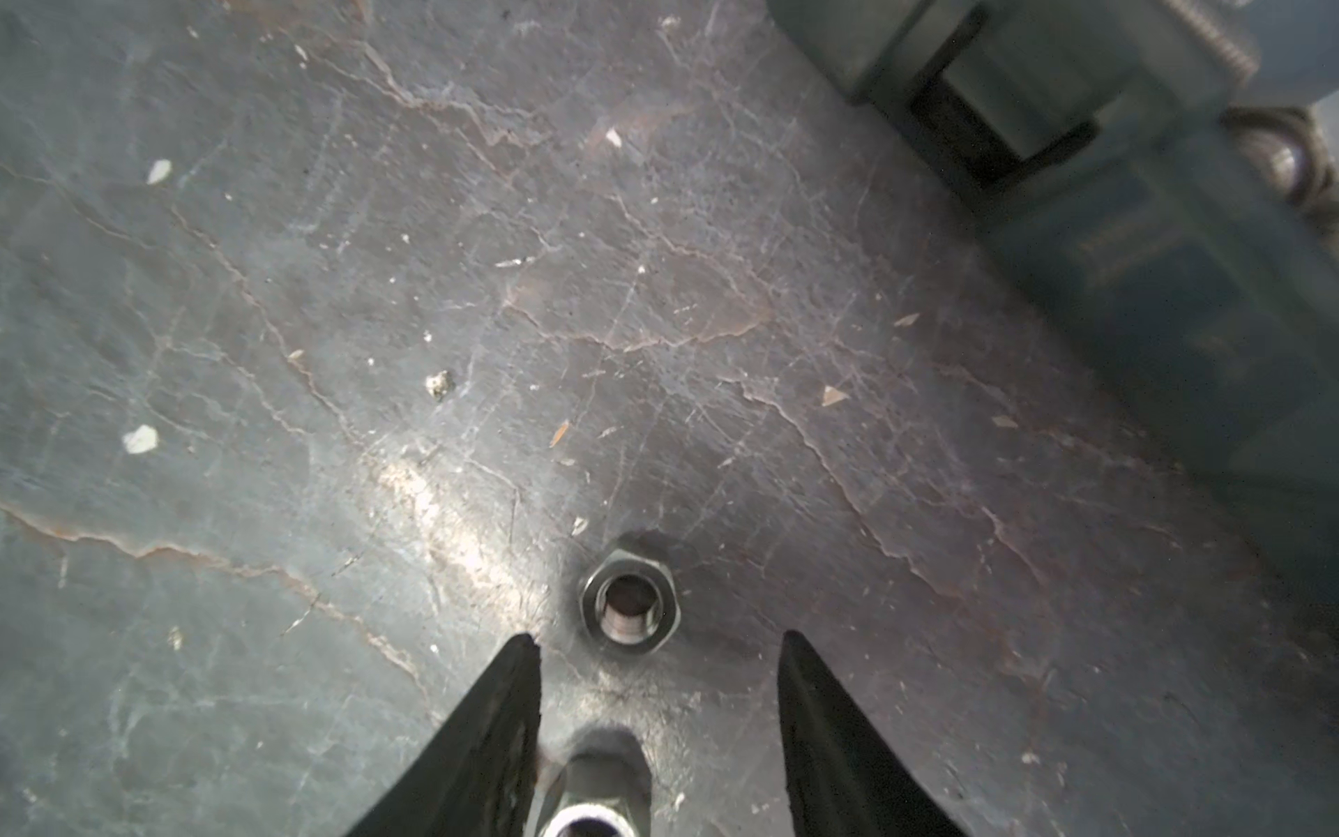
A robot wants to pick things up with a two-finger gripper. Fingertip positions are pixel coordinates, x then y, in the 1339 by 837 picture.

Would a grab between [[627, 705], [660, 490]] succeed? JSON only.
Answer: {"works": true}

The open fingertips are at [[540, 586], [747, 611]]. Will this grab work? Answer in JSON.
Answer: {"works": false, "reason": "slips"}

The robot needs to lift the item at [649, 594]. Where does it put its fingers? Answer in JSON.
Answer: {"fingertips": [[642, 697], [644, 492]]}

